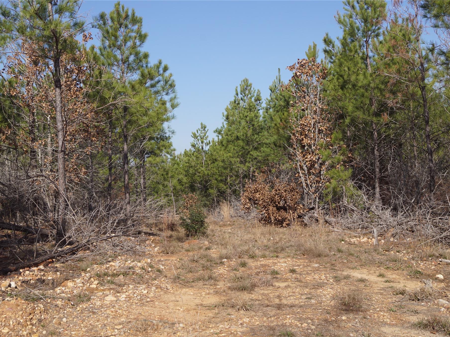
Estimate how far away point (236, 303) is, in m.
7.525
